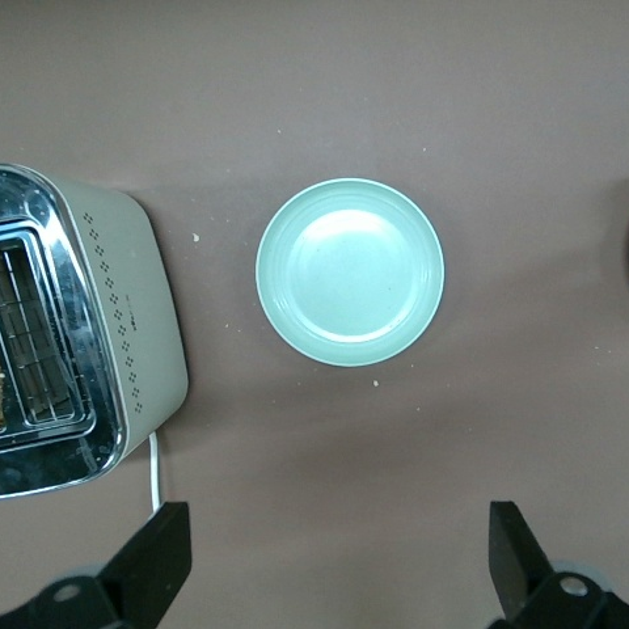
<question>For a narrow frame that holds only half the photo, left or right, which half should go in so the toaster is excluded?</question>
<answer>Right</answer>
<question>If you pull the toaster toward the centre of the photo, on which side of it are you, left or right?</question>
<answer>Right</answer>
